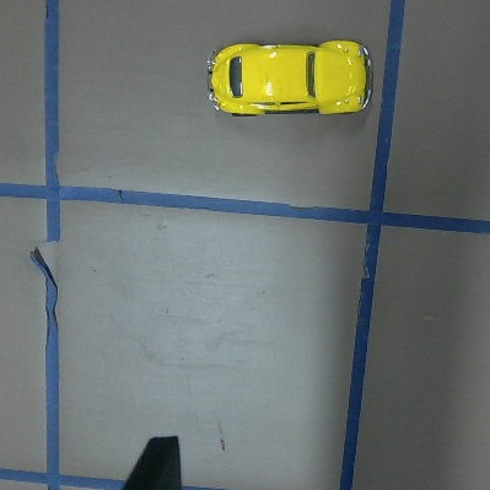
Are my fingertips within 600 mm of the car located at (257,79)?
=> Yes
